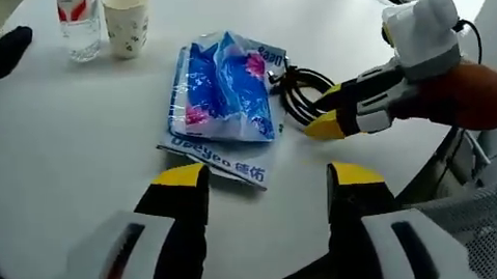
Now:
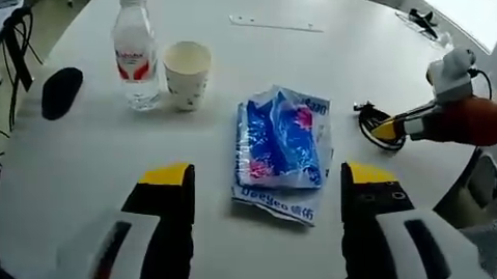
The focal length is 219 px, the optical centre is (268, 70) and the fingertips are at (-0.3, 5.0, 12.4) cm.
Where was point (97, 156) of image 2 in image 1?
[35, 109]
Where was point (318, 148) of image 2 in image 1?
[270, 99]
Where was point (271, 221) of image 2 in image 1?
[212, 182]
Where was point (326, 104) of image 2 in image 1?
[282, 54]
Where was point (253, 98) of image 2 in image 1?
[198, 40]
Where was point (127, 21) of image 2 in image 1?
out of view
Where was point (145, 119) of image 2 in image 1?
[85, 69]
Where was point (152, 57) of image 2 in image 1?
out of view
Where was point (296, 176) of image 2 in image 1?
[237, 122]
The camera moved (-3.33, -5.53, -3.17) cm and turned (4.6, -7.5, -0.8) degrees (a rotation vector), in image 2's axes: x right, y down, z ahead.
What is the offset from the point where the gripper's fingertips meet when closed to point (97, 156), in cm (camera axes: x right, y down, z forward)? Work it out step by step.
In image 1: (35, 109)
Lens distortion: too large to triangulate
Estimated depth ≈ 19.7 cm
Right of the camera ≈ -21.7 cm
Down from the camera ≈ 10.9 cm
Offset = (right, down, depth) − fingertips = (-21.7, 10.9, 19.7) − (-0.3, 5.0, 12.4) = (-21.4, 5.9, 7.3) cm
Is that point where the fingertips would close? no
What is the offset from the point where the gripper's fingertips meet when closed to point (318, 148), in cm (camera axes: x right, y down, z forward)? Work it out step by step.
In image 1: (270, 99)
Lens distortion: too large to triangulate
Estimated depth ≈ 29.4 cm
Right of the camera ≈ 7.0 cm
Down from the camera ≈ 11.3 cm
Offset = (right, down, depth) − fingertips = (7.0, 11.3, 29.4) − (-0.3, 5.0, 12.4) = (7.3, 6.3, 17.0) cm
Is that point where the fingertips would close? no
